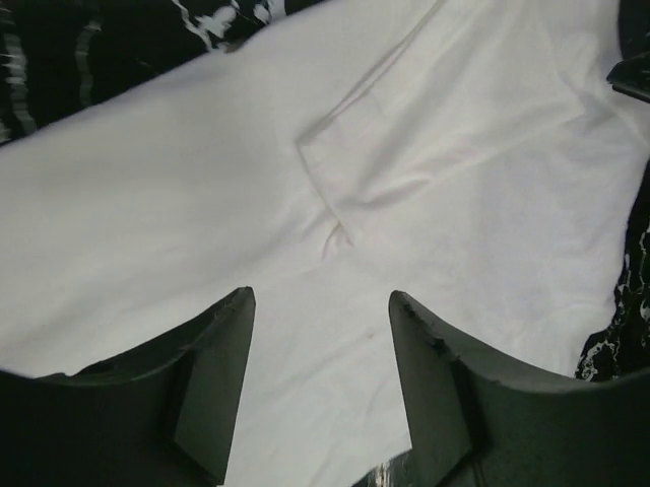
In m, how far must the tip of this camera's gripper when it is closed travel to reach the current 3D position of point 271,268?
0.093

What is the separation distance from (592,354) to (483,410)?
0.439m

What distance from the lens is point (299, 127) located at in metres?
0.218

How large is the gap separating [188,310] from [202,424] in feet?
0.475

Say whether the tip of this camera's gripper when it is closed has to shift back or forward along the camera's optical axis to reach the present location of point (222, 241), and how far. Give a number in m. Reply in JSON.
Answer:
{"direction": "forward", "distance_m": 0.071}

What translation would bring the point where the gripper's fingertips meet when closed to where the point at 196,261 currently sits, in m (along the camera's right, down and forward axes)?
(-0.070, -0.012, 0.069)

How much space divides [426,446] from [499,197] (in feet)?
0.744

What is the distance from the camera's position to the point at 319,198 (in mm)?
233

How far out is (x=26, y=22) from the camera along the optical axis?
6.52 inches

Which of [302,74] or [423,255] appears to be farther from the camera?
[423,255]

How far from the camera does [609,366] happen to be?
43.2 centimetres

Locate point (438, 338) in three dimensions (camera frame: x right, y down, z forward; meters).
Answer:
(0.027, 0.022, 0.097)

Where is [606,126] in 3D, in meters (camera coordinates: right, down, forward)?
(0.224, -0.097, 0.313)

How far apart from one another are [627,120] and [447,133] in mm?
180

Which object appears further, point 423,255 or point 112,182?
point 423,255

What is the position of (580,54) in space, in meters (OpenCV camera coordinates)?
(0.180, -0.137, 0.278)

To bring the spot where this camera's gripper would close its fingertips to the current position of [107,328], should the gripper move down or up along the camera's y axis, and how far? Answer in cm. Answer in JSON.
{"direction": "down", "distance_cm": 2.4}

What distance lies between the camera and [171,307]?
0.726 feet

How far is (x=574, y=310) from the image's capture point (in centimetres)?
37.4

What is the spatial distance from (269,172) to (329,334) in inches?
4.56

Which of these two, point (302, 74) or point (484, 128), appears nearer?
point (302, 74)

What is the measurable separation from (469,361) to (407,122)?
186 millimetres

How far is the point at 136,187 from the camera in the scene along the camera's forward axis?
195 millimetres

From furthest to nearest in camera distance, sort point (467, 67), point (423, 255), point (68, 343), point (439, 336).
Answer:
point (423, 255) → point (467, 67) → point (68, 343) → point (439, 336)

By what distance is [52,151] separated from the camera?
6.99 inches

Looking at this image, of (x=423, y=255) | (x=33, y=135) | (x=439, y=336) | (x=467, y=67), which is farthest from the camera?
(x=423, y=255)

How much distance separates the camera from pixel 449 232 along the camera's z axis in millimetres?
278
